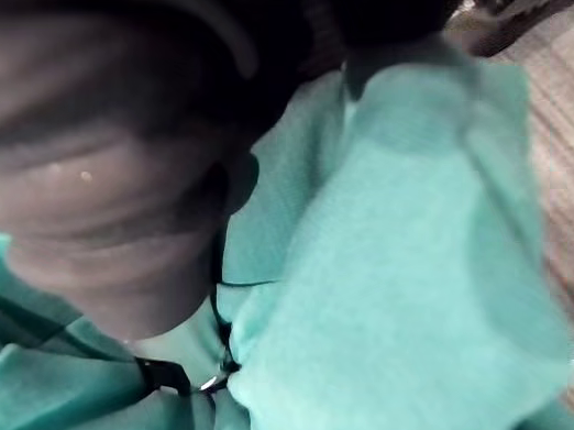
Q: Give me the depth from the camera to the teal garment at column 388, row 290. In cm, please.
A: approx. 5.2 cm
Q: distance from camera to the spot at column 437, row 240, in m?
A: approx. 0.047 m
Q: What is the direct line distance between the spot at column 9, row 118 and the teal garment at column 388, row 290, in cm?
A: approx. 5.5 cm
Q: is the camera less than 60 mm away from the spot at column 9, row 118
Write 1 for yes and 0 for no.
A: 1
